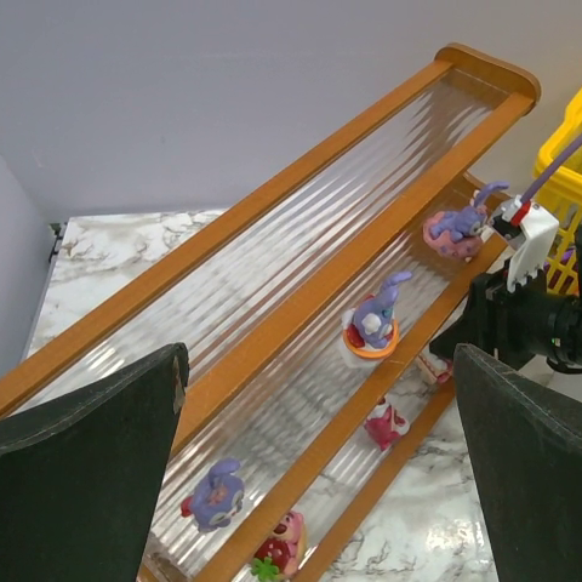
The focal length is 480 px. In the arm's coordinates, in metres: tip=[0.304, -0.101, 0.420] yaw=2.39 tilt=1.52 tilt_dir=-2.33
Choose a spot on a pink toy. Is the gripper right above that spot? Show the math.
Pink toy: pixel (386, 424)
Spot straight below the gripper: (315, 554)
Gap right in the image ≈ 0.069 m
Gap up in the image ≈ 0.112 m
Image right, in the arm's axes = (cos(yaw), sin(yaw)) = (cos(2.39), sin(2.39)) = (-0.731, 0.683)
Image up, in the arm's axes = (-sin(yaw), cos(yaw)) = (-0.683, -0.731)
Move = gap right × image right + gap up × image up = 0.069 × (-0.731, 0.683) + 0.112 × (-0.683, -0.731) = (-0.127, -0.035) m
Goal = tip + move = (0.304, -0.101) + (-0.127, -0.035) = (0.177, -0.136) m
Distance to move = √((-0.127)² + (-0.035)²) = 0.132 m
Lined up (within 0.02 m)? 0.132 ≥ 0.02, so no
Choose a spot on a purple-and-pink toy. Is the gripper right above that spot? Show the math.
Purple-and-pink toy: pixel (216, 500)
Spot straight below the gripper: (315, 554)
Gap right in the image ≈ -0.066 m
Gap up in the image ≈ 0.004 m
Image right, in the arm's axes = (cos(yaw), sin(yaw)) = (cos(2.39), sin(2.39)) = (-0.731, 0.683)
Image up, in the arm's axes = (-sin(yaw), cos(yaw)) = (-0.683, -0.731)
Move = gap right × image right + gap up × image up = -0.066 × (-0.731, 0.683) + 0.004 × (-0.683, -0.731) = (0.046, -0.048) m
Goal = tip + move = (0.304, -0.101) + (0.046, -0.048) = (0.350, -0.149) m
Distance to move = √(0.046² + (-0.048)²) = 0.066 m
Lined up (within 0.02 m)? 0.066 ≥ 0.02, so no
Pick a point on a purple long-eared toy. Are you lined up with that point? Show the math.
Purple long-eared toy: pixel (372, 318)
Spot straight below the gripper: (315, 554)
Gap right in the image ≈ 0.039 m
Gap up in the image ≈ 0.131 m
Image right, in the arm's axes = (cos(yaw), sin(yaw)) = (cos(2.39), sin(2.39)) = (-0.731, 0.683)
Image up, in the arm's axes = (-sin(yaw), cos(yaw)) = (-0.683, -0.731)
Move = gap right × image right + gap up × image up = 0.039 × (-0.731, 0.683) + 0.131 × (-0.683, -0.731) = (-0.118, -0.069) m
Goal = tip + move = (0.304, -0.101) + (-0.118, -0.069) = (0.186, -0.170) m
Distance to move = √((-0.118)² + (-0.069)²) = 0.137 m
Lined up (within 0.02 m)? 0.137 ≥ 0.02, so no
